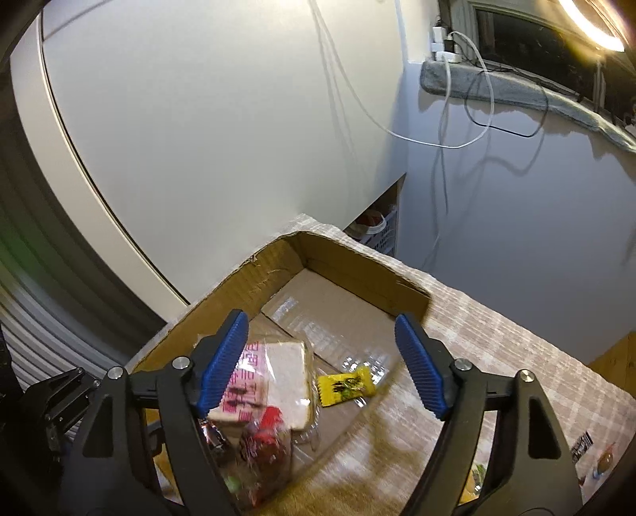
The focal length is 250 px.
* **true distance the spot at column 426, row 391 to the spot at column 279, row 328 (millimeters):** 196
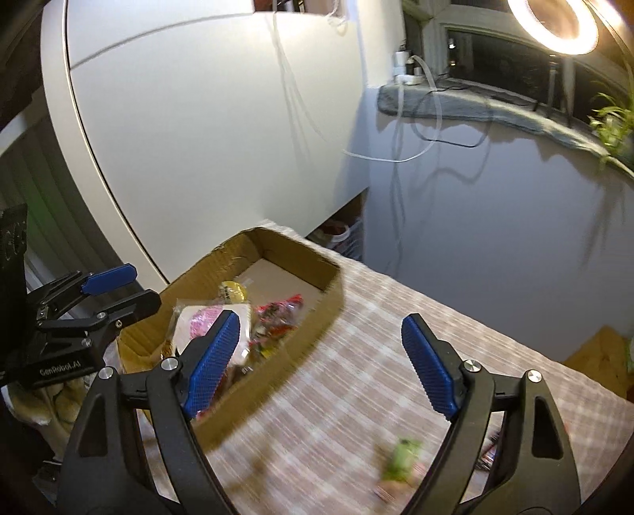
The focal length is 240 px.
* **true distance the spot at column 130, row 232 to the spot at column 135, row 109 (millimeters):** 177
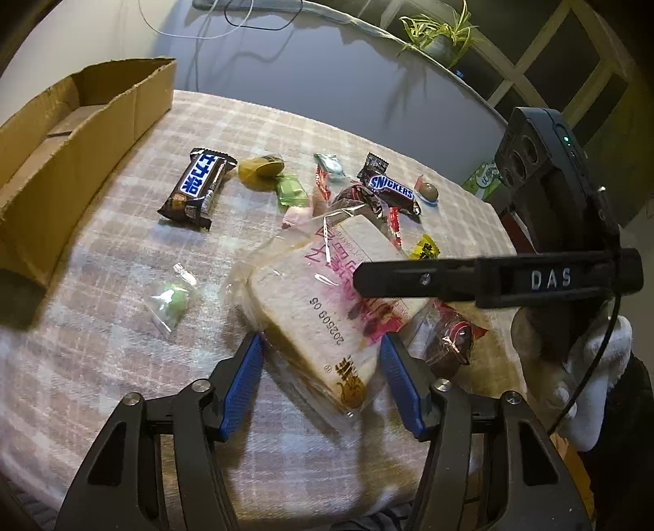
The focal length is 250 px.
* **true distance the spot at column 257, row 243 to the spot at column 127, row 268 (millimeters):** 88
